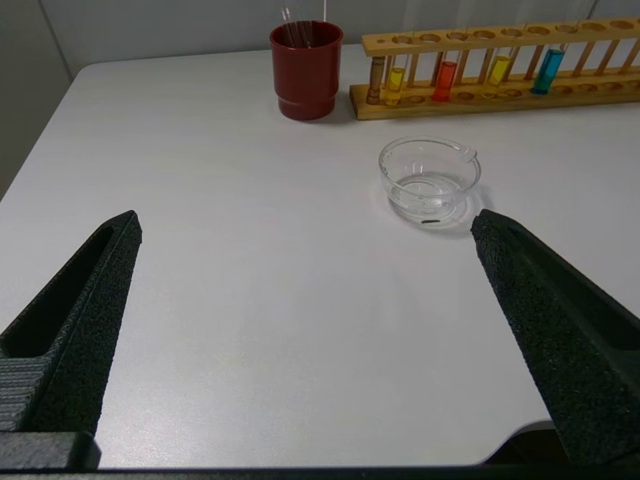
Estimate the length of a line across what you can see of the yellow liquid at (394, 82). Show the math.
True span ≈ 4.4 cm
Opposite edges: (391, 105), (397, 67)
Span in the image = √((397 - 391)² + (105 - 67)²) = 38 px
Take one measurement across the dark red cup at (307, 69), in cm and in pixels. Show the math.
True span ≈ 7.5 cm
Opposite edges: (273, 73), (339, 67)
Span in the image = √((339 - 273)² + (73 - 67)²) = 66 px
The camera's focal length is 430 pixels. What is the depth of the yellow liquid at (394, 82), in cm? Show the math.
Distance from the camera = focal length · true span / span in the image = 430 · 4.4 / 38 = 49.8 cm
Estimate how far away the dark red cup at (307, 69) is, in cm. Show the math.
Distance from the camera = focal length · true span / span in the image = 430 · 7.5 / 66 = 48.9 cm
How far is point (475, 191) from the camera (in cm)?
40.9
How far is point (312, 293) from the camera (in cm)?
34.0
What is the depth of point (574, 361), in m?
0.079
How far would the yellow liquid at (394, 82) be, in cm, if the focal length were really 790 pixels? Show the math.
Distance from the camera = focal length · true span / span in the image = 790 · 4.4 / 38 = 91.5 cm
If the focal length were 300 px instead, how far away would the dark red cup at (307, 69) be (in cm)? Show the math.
Distance from the camera = focal length · true span / span in the image = 300 · 7.5 / 66 = 34.1 cm
